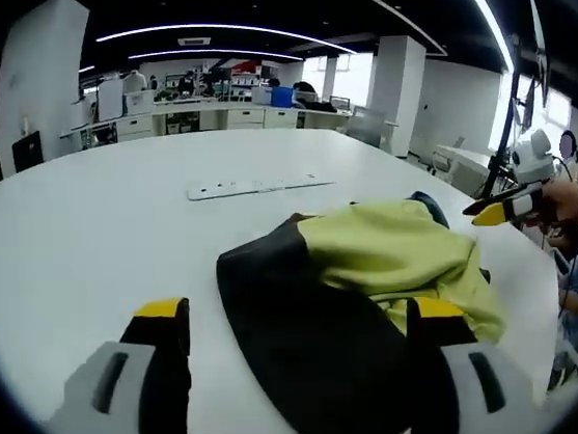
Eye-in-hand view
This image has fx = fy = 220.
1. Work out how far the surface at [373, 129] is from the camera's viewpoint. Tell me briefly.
The depth of the surface at [373, 129] is 8.3 feet.
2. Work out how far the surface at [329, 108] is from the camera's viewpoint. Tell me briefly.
The depth of the surface at [329, 108] is 8.5 feet.
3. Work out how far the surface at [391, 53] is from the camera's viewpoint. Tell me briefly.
The depth of the surface at [391, 53] is 10.4 feet.
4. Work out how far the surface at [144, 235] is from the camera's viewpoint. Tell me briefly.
The depth of the surface at [144, 235] is 0.8 feet.
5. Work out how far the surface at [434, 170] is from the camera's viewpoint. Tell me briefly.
The depth of the surface at [434, 170] is 8.3 feet.
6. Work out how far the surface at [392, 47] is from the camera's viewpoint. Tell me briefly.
The depth of the surface at [392, 47] is 10.1 feet.
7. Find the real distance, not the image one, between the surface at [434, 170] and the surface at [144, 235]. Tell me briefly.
The straight-line distance between the surface at [434, 170] and the surface at [144, 235] is 10.6 feet.
